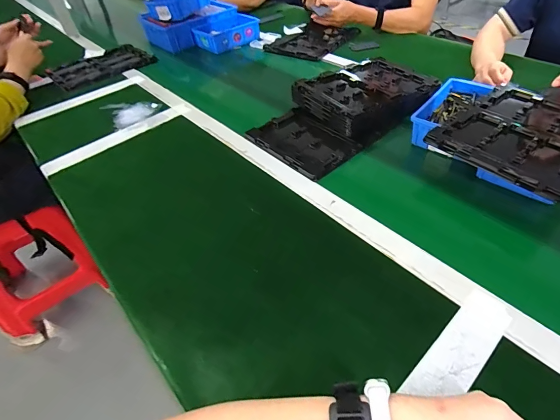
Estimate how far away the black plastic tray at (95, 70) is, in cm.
110.5
